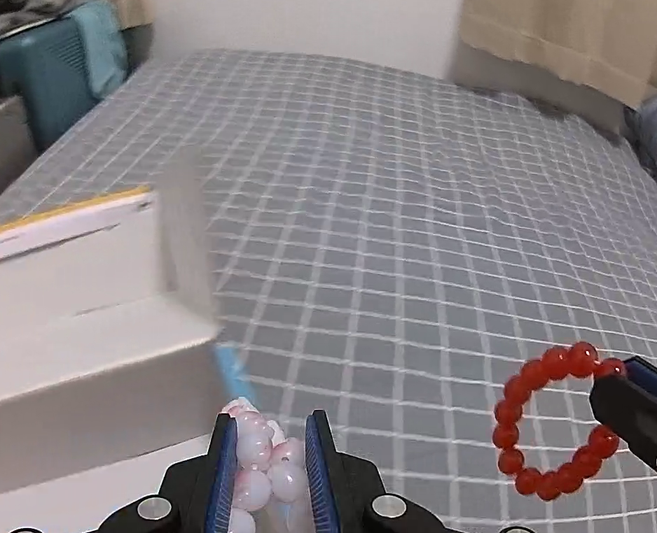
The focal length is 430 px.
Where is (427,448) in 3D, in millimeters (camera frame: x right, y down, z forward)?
(90, 154, 344)

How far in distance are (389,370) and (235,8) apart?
41.26 inches

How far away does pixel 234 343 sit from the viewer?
405 millimetres

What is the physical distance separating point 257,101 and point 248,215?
0.426 meters

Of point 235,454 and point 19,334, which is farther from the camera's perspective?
point 19,334

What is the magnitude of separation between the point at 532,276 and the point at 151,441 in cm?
53.1

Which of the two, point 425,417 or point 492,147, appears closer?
point 425,417

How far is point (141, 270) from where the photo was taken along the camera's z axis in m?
0.438

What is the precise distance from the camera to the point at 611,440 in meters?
0.113

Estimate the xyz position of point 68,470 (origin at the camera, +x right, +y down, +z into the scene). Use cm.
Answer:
(-20.1, 15.6, 26.4)

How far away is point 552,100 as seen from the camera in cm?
108.7

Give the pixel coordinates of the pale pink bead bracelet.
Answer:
(266, 497)

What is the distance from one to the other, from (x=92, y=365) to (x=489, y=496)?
1.074ft

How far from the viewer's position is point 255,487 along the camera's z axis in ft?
0.338

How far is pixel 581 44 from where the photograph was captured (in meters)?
0.846

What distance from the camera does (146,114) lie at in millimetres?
821

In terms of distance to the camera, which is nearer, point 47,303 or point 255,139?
point 47,303

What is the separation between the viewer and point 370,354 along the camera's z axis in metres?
0.419
